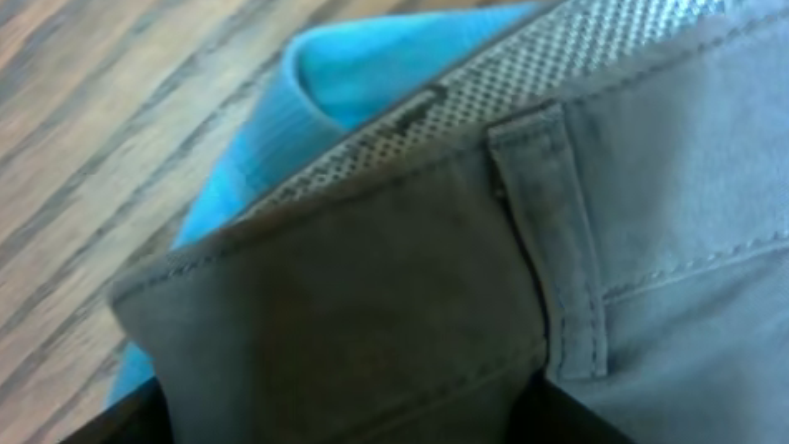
[INFO] delta to the light blue garment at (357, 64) (gripper frame): right by 0 inches / up by 2 inches / forward by 1 inch
[INFO] lateral correction for the grey trousers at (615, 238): right
[INFO] Own-frame vertical end effector shift toward the grey trousers: up
